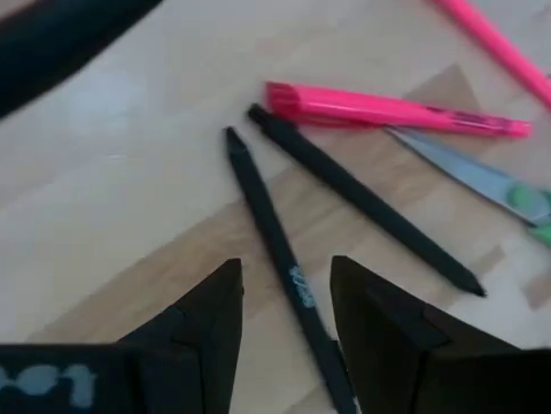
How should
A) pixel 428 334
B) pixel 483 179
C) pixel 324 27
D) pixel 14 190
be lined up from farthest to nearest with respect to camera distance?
pixel 483 179
pixel 324 27
pixel 14 190
pixel 428 334

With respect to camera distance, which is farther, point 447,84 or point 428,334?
point 447,84

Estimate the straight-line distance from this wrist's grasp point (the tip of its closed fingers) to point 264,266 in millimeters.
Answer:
51

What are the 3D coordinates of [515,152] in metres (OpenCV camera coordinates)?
(0.123, -0.028, 0.196)

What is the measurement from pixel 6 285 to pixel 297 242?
0.378 feet

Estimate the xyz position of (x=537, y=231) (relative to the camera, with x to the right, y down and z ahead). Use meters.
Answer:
(0.133, 0.013, 0.194)

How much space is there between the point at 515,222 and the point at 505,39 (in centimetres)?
9.3

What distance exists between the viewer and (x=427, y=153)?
0.179 m

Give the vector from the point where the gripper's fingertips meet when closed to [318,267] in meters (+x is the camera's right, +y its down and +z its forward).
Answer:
(0.014, 0.007, 0.057)

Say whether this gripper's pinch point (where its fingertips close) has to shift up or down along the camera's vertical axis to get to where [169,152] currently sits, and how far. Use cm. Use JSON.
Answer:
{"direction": "up", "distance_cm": 4.2}

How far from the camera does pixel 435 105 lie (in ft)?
0.599

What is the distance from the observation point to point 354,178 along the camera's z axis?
16.7 cm

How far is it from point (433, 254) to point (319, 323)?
6.4 cm

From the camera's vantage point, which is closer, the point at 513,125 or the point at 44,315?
the point at 44,315

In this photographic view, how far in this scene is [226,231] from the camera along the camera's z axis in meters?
0.155

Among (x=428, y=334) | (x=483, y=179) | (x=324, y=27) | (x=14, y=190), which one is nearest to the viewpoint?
(x=428, y=334)

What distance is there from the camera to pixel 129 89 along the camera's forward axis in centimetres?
14.3

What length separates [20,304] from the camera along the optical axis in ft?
0.439

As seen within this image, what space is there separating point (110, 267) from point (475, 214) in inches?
6.79

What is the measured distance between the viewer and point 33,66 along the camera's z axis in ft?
0.439

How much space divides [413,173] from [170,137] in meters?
0.113

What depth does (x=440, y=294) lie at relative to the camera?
0.185 m

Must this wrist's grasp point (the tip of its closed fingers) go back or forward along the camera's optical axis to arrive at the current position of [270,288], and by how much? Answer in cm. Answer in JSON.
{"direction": "forward", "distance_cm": 5.1}

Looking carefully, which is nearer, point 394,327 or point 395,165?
point 394,327

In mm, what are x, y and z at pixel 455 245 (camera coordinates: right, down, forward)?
(88, 19, 187)

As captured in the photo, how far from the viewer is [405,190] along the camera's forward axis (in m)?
0.179
